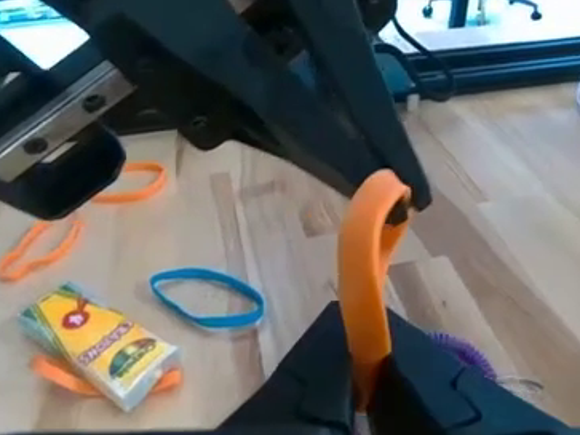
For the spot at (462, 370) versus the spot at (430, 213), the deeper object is the spot at (430, 213).
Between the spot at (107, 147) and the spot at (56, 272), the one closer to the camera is the spot at (107, 147).
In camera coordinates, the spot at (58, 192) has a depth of 17.2 centimetres.
